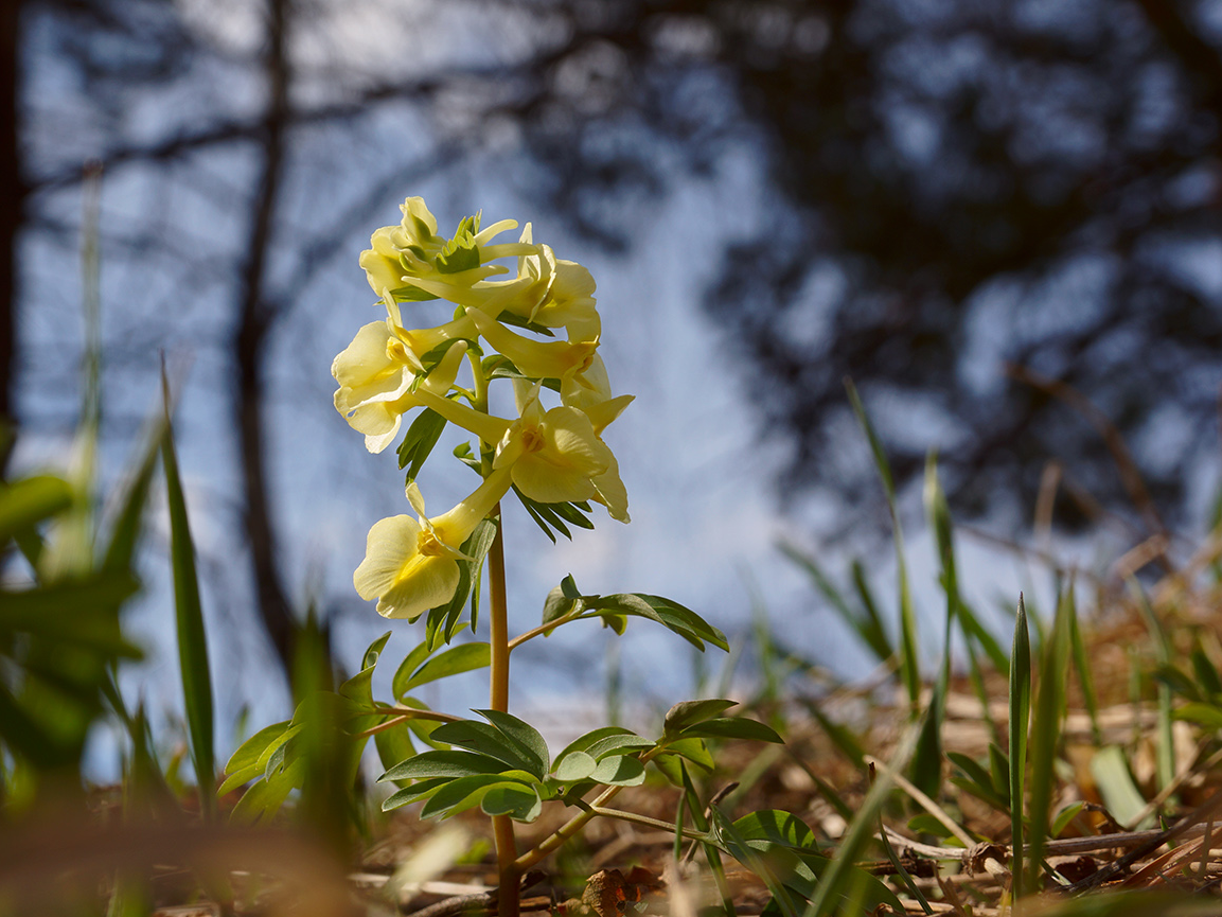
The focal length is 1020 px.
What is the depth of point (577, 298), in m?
0.137
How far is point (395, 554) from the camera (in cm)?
12.9
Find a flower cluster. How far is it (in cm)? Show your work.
Location: (432, 385)
Opposite edges: (447, 601), (494, 224)
Apparent size = sqrt((494 - 447)^2 + (601 - 224)^2) = 380 px
Real size ≈ 4.9 cm
Depth = focal length * real size / apparent size = 1020 * 4.9 / 380 = 13.2 cm
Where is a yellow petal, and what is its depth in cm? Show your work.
Location: (533, 350)
Opposite edges: (465, 313), (604, 373)
Apparent size = sqrt((604 - 465)^2 + (373 - 313)^2) = 151 px
Real size ≈ 2.0 cm
Depth = focal length * real size / apparent size = 1020 * 2.0 / 151 = 13.5 cm
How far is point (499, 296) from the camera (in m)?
0.132
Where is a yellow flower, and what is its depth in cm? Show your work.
Location: (547, 447)
Opposite edges: (420, 390), (625, 487)
Apparent size = sqrt((625 - 420)^2 + (487 - 390)^2) = 227 px
Real size ≈ 2.8 cm
Depth = focal length * real size / apparent size = 1020 * 2.8 / 227 = 12.6 cm
